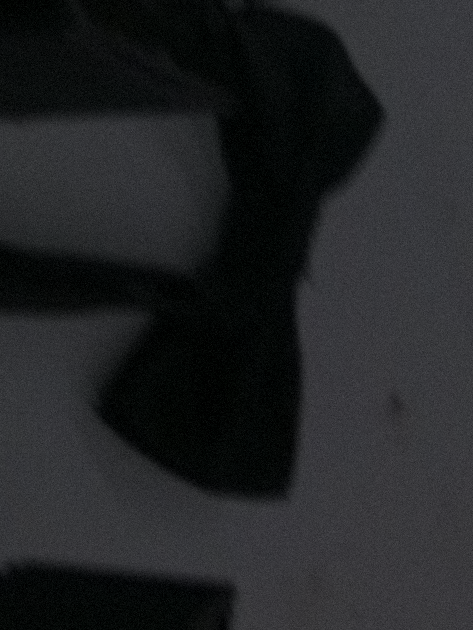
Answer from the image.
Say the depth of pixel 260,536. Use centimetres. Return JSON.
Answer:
{"answer_cm": 23.0}
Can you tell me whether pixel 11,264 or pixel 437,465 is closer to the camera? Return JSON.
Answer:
{"answer": "pixel 11,264"}
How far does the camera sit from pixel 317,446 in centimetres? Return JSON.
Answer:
{"answer_cm": 24.3}
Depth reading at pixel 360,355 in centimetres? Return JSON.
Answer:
{"answer_cm": 25.4}
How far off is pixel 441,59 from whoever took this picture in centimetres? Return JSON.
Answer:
{"answer_cm": 27.4}
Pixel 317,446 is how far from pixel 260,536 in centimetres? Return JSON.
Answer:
{"answer_cm": 2.6}
